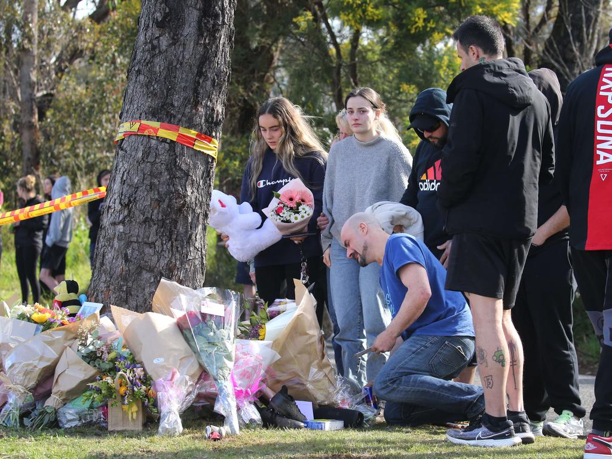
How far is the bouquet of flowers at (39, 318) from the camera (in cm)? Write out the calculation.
Opposite edges: (10, 313), (76, 320)
Actual size ≈ 37.1 cm
Apparent size = √((76 - 10)² + (320 - 313)²) = 66 px
Focal length ≈ 1460 px
Distance = focal length × actual size / apparent size = 1460 × 37.1 / 66 = 820.7 cm
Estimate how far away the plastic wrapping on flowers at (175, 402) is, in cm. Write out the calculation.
Opposite edges: (175, 369), (169, 436)
Actual size ≈ 33.1 cm
Apparent size = √((175 - 169)² + (436 - 369)²) = 67 px
Distance = focal length × actual size / apparent size = 1460 × 33.1 / 67 = 721.3 cm
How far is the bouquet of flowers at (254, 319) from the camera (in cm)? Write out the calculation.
Opposite edges: (259, 298), (249, 339)
Actual size ≈ 25.3 cm
Apparent size = √((259 - 249)² + (339 - 298)²) = 42 px
Distance = focal length × actual size / apparent size = 1460 × 25.3 / 42 = 879.5 cm
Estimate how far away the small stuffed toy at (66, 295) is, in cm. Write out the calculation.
Opposite edges: (71, 279), (71, 316)
Actual size ≈ 22.6 cm
Apparent size = 316 - 279 = 37 px
Distance = focal length × actual size / apparent size = 1460 × 22.6 / 37 = 891.8 cm
